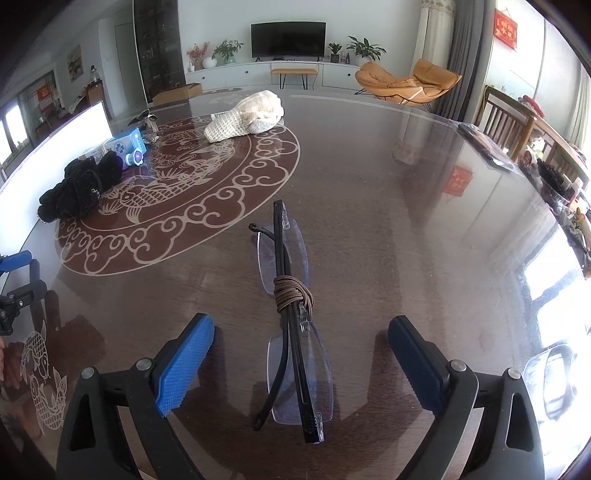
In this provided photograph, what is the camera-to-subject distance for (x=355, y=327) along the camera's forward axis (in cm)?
12.1

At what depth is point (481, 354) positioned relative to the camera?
104mm

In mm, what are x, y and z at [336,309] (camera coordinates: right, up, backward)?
(21, -32, -128)

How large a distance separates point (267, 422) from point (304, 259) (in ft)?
0.331

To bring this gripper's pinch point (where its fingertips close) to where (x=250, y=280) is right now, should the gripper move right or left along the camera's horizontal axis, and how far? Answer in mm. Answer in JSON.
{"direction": "left", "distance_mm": 32}

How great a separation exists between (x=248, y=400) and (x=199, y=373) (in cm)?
3.0

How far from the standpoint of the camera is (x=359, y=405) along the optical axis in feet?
0.309

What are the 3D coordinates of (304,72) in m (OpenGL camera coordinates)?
(0.054, 1.973, -1.892)

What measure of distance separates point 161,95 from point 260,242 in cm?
327.6

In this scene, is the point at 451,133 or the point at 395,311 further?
the point at 451,133

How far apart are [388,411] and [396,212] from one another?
0.151 meters

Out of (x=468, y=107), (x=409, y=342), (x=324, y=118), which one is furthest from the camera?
(x=468, y=107)

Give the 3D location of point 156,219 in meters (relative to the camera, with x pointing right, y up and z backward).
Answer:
(-0.126, 0.030, -0.170)

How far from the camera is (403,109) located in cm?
39.5

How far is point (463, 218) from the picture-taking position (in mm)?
181

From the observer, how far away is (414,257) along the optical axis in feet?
0.497

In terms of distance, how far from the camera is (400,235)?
16.3 cm

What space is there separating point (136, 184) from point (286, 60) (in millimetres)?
2794

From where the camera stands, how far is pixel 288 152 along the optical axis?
0.234 meters

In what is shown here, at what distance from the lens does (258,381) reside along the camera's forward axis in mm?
102

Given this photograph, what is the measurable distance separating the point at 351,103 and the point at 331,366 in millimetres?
465

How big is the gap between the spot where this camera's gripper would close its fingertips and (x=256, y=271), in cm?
3.9

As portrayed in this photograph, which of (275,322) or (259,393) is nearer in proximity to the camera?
(259,393)

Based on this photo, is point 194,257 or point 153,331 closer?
point 153,331

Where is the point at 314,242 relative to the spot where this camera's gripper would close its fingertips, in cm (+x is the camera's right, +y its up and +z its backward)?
(0.9, 4.4, -2.8)

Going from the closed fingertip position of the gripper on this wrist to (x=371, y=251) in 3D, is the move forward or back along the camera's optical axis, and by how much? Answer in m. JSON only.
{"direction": "forward", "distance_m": 0.024}

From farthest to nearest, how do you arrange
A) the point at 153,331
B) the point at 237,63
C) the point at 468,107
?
the point at 237,63, the point at 468,107, the point at 153,331
